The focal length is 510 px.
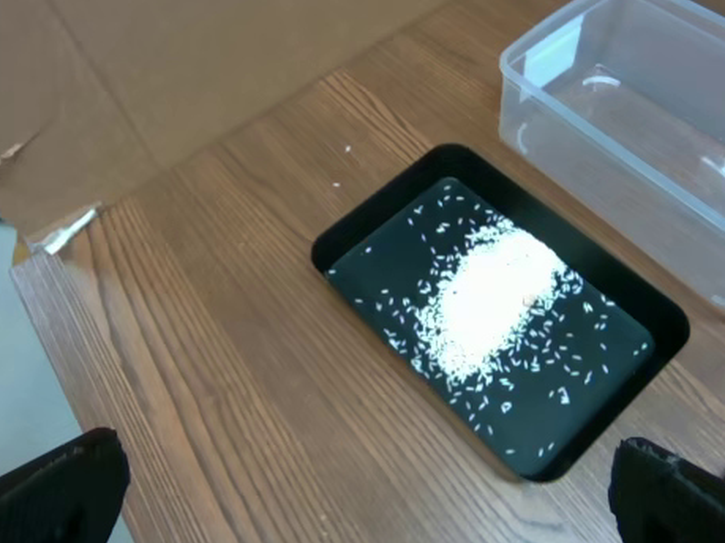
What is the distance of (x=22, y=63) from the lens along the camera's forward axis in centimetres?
40.0

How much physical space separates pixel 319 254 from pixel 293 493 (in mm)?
198

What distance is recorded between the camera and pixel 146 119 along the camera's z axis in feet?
1.642

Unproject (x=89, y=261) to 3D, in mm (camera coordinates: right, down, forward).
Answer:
(-274, -10, 516)

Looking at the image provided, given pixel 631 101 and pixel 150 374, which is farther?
pixel 631 101

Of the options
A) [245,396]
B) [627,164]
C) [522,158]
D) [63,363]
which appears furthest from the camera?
[522,158]

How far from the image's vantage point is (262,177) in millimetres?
543

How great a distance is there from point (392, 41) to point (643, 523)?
0.624 metres

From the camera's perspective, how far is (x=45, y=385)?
1.396 m

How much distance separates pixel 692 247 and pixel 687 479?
1.298 feet

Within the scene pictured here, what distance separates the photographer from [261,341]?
45.7 centimetres

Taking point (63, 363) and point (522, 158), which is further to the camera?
point (522, 158)

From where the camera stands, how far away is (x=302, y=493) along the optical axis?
394 millimetres

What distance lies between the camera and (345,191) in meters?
0.524

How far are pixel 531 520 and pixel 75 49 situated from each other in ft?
1.670

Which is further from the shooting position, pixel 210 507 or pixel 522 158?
pixel 522 158

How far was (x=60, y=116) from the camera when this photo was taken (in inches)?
17.57

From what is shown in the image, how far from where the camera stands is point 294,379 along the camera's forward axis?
0.438 metres

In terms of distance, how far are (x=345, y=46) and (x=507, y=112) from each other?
219 mm

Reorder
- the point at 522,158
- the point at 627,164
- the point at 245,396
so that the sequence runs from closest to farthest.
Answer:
the point at 627,164 < the point at 245,396 < the point at 522,158

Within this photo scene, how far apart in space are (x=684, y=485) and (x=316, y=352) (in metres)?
0.385

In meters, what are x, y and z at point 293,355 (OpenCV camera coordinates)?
(-0.060, 0.074, 0.448)

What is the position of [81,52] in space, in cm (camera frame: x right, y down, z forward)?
(-22.9, -17.9, 42.0)
